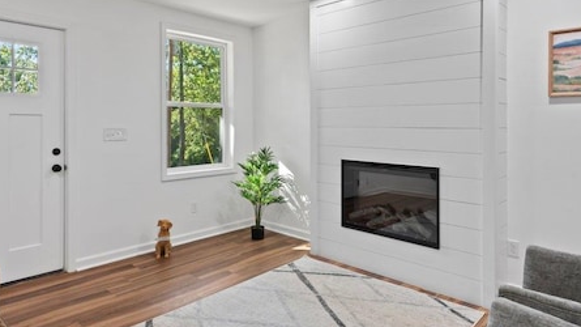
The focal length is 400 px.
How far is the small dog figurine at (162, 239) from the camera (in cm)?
384.6
